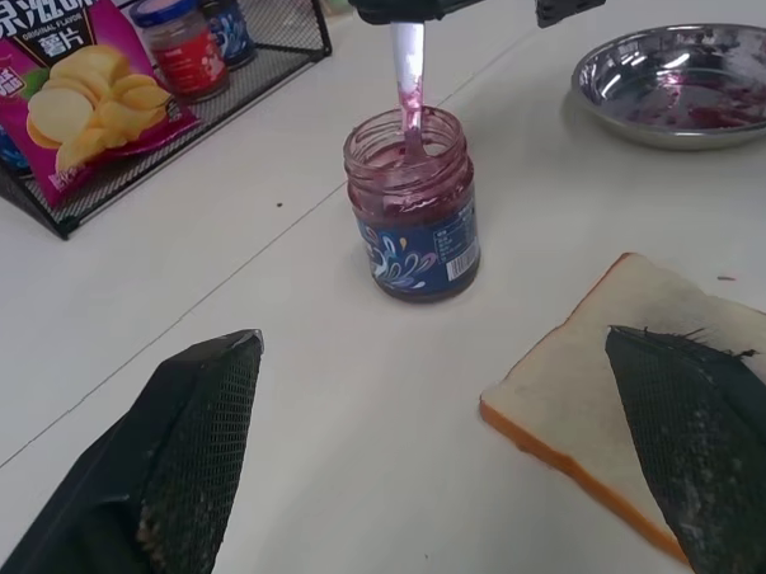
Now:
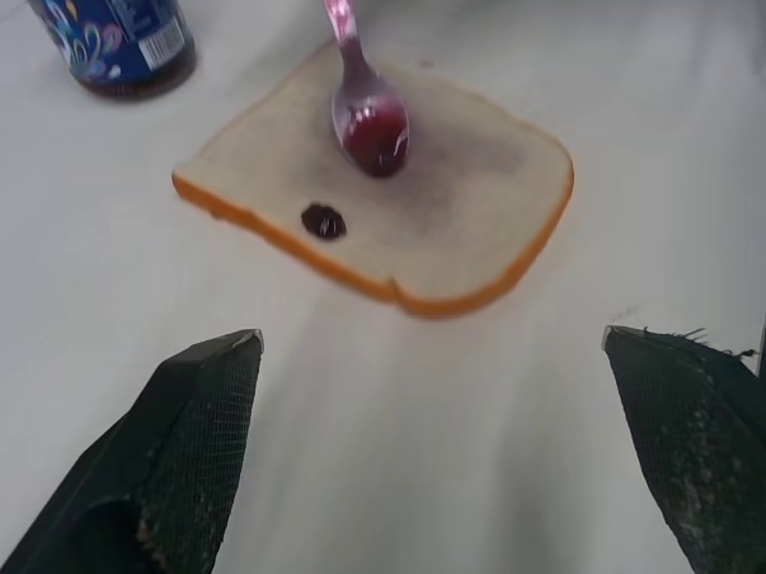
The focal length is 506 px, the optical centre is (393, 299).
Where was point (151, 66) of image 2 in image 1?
[451, 278]
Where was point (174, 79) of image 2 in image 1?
[464, 282]
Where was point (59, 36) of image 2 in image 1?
[380, 257]
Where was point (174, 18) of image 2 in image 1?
[475, 239]
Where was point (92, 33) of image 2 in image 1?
[412, 259]
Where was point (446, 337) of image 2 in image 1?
out of view
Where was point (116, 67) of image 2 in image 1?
[422, 282]
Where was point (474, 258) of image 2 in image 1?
out of view
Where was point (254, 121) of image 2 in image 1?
[554, 342]
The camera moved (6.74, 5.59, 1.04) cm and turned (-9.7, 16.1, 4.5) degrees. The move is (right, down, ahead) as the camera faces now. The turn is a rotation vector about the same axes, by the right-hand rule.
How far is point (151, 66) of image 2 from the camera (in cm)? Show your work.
Same point in image 1: (451, 278)
Lens distortion: small
With the camera's turn undone = (451, 278) rotated by (9.7, -16.1, -4.5) degrees = (302, 191)
Shift in x = 302 − 151 = 151 px
Pixels from centre = 302 − 393 = -91 px
Depth = (focal length × move right − pixels from centre × move ahead) / shift = (506 × 6.74 − (-91) × 1.04) / 151 = (3410.44 − (-94.64)) / 151 = 3505.08 / 151 = 23.2 cm
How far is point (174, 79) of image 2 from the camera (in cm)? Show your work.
Same point in image 1: (464, 282)
Lens distortion: small
With the camera's turn undone = (464, 282) rotated by (9.7, -16.1, -4.5) degrees = (316, 194)
Shift in x = 316 − 174 = 142 px
Pixels from centre = 316 − 393 = -77 px
Depth = (focal length × move right − pixels from centre × move ahead) / shift = (506 × 6.74 − (-77) × 1.04) / 142 = (3410.44 − (-80.08)) / 142 = 3490.52 / 142 = 24.6 cm
